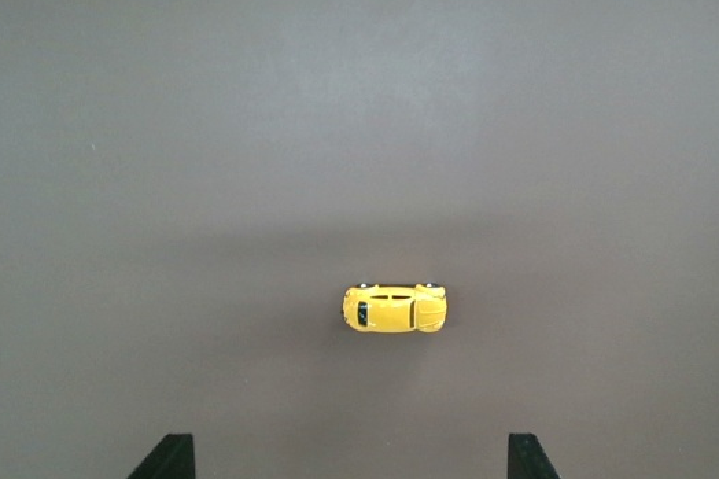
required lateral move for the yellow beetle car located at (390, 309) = Right
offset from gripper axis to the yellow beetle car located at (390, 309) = 1 centimeter to the right / 4 centimeters down
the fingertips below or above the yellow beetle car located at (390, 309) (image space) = Below
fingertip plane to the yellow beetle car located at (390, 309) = 37 centimeters
